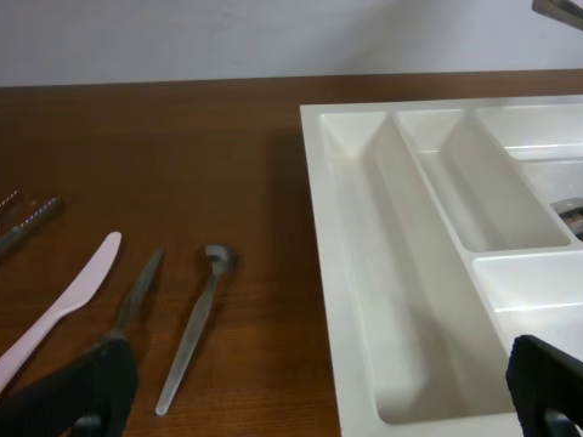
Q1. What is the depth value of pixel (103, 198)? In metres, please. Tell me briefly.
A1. It's roughly 0.391 m from the lens.

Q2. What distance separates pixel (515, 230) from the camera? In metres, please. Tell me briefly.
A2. I'd estimate 0.302 m.

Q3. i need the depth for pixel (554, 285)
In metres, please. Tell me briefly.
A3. Somewhere near 0.255 m.

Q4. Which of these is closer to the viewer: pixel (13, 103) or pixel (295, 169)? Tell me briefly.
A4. Pixel (295, 169), I think.

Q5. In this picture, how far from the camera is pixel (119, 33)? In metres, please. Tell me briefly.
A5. Close to 0.556 m.

